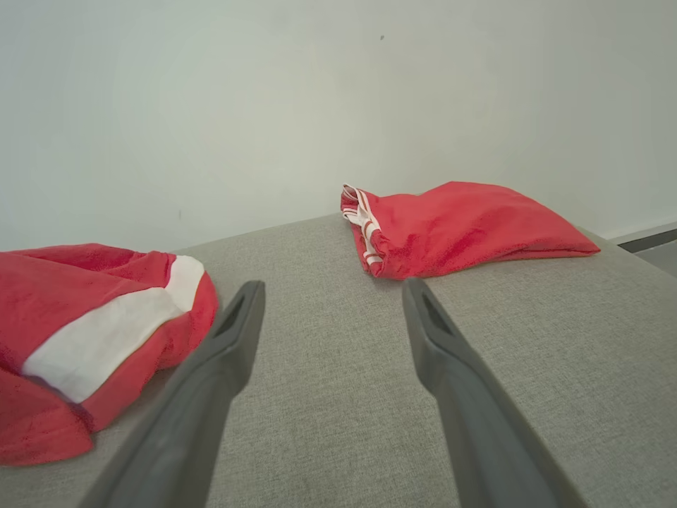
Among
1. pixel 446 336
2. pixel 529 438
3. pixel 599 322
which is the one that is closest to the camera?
pixel 529 438

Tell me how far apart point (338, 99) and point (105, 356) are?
49.6 centimetres

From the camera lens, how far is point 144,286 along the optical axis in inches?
10.40

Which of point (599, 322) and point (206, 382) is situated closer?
point (206, 382)

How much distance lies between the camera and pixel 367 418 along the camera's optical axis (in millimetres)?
188

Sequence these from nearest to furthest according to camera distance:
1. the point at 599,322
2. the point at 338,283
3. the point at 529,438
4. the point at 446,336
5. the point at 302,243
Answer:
1. the point at 529,438
2. the point at 446,336
3. the point at 599,322
4. the point at 338,283
5. the point at 302,243

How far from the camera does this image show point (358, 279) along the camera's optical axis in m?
0.301

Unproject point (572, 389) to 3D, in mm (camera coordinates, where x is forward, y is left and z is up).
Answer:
(184, -135, -77)

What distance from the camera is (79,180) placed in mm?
540

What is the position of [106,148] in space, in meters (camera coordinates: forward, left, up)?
(0.530, 0.351, 0.160)

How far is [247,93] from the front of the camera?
536 mm

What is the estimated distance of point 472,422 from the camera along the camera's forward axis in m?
0.064

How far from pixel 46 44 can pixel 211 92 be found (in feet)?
0.721

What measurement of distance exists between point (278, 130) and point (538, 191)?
517mm

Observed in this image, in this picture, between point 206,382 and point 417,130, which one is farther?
point 417,130

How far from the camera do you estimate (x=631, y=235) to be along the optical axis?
0.768 metres

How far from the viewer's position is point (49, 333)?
181 millimetres

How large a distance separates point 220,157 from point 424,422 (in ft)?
1.685

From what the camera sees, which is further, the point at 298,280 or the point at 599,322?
the point at 298,280

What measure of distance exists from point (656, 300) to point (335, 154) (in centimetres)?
47.5

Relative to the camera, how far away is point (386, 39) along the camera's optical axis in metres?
0.538

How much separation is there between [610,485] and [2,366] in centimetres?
30.6

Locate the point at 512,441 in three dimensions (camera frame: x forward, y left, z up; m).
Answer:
(0.058, -0.032, -0.034)
